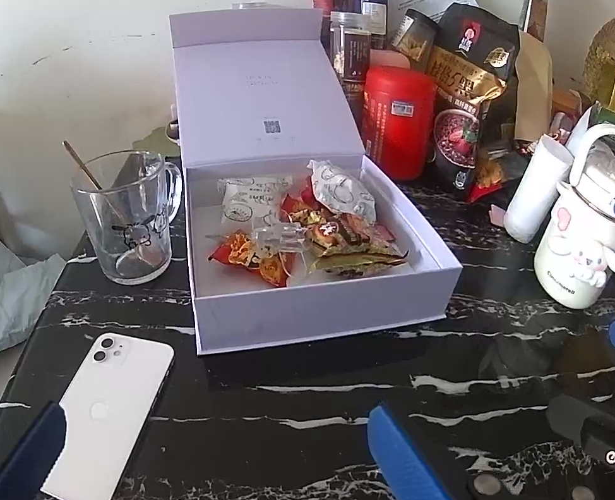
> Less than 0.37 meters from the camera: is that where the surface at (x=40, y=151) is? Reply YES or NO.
NO
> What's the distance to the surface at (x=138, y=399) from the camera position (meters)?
Maybe 0.239 meters.
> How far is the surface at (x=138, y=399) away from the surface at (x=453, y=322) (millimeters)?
Roughly 277 millimeters in a straight line.
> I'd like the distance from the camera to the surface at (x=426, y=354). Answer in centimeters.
It's roughly 30.8 centimeters from the lens.
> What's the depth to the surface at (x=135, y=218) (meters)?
The depth is 0.296 meters.
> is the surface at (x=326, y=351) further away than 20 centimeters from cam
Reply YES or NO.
YES
